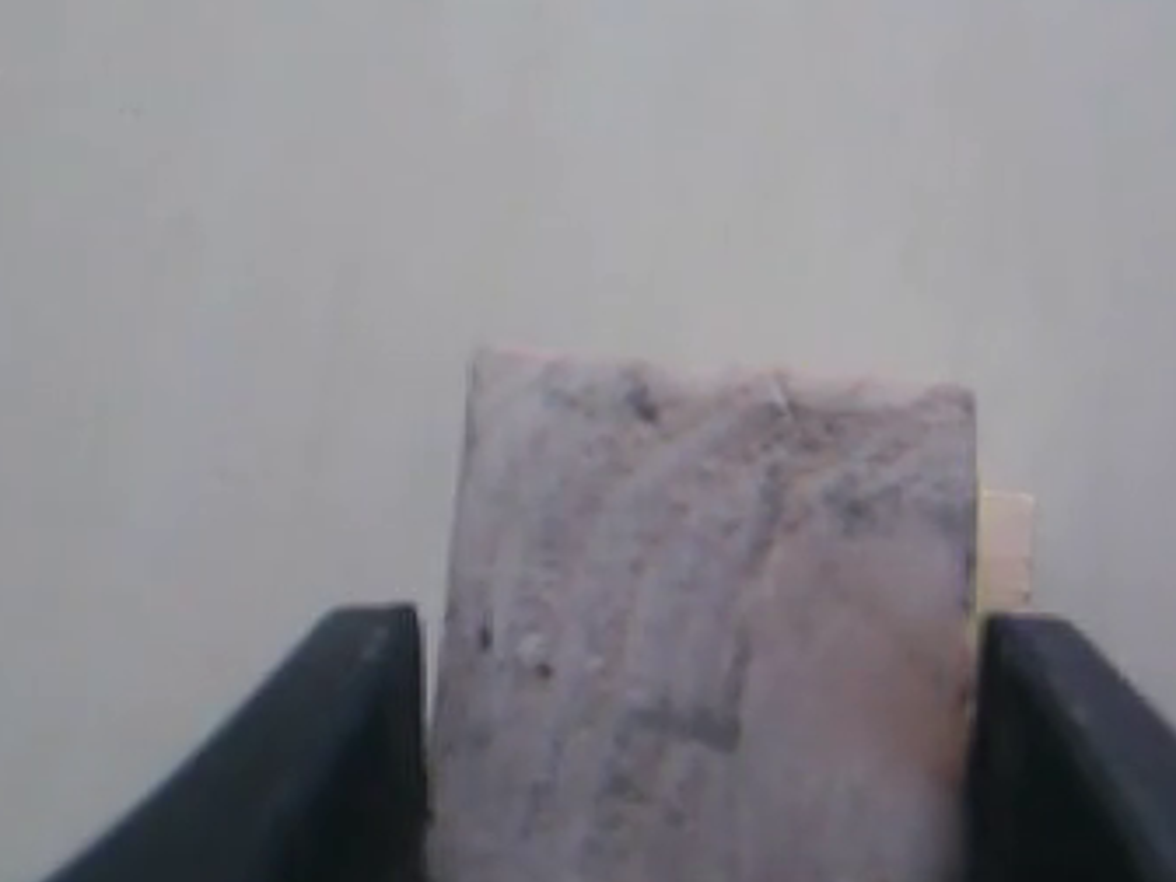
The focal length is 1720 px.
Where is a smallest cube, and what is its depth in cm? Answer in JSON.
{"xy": [708, 642], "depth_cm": 11.4}
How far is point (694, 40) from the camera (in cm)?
41.0
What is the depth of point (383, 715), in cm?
11.0
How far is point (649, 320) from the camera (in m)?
0.392
